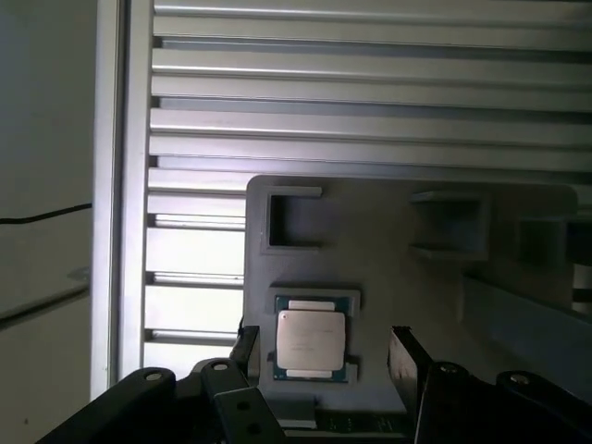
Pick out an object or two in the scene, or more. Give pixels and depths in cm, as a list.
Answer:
- cpu (312, 339): 22.6 cm
- slatted aluminium table (370, 102): 24.3 cm

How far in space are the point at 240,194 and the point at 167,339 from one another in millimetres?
112

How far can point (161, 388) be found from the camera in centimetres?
9.4

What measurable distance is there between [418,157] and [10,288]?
1.29 m

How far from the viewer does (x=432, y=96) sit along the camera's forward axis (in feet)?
0.79

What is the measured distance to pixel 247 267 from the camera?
0.24m

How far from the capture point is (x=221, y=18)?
242mm

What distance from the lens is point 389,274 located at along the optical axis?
23.9 cm

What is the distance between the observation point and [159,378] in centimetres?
9.9

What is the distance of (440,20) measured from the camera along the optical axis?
23.9cm

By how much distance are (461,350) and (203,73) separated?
252mm

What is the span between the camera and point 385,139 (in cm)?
24.4

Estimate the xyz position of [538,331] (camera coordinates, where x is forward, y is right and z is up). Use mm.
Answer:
(160, 107, -46)

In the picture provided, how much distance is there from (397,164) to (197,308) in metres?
0.17

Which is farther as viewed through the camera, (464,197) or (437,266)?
(437,266)

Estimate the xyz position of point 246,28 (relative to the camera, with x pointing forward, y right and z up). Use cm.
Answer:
(24.1, -3.3, 13.2)

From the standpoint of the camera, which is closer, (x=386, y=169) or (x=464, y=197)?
(x=464, y=197)

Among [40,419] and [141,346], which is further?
[40,419]
